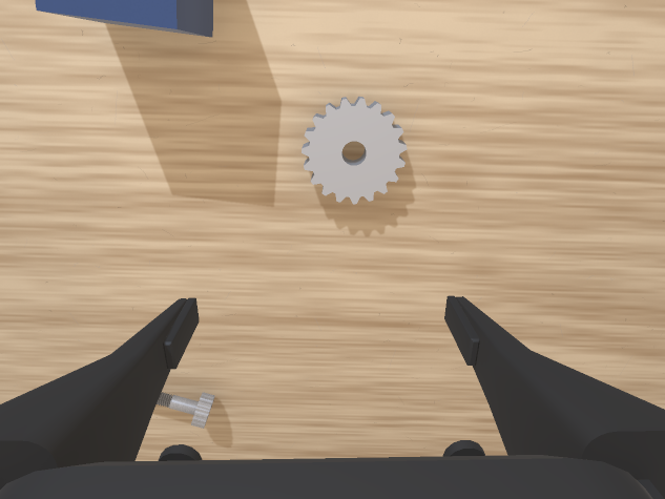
From the camera's viewpoint, the farther of the gear seen at <361, 168> and the bolt seen at <189, 407> is the bolt.
The camera is separated from point <374, 329> by 0.31 m.
Judging by eye, point <559, 164> is 0.26 m from the camera.
Point <493, 83> has a depth from the camera of 0.24 m.
Judging by eye, point <207, 173> is 0.27 m from the camera.
Comparing point <292, 351> with point <79, 180>, the object at greater depth is point <292, 351>.
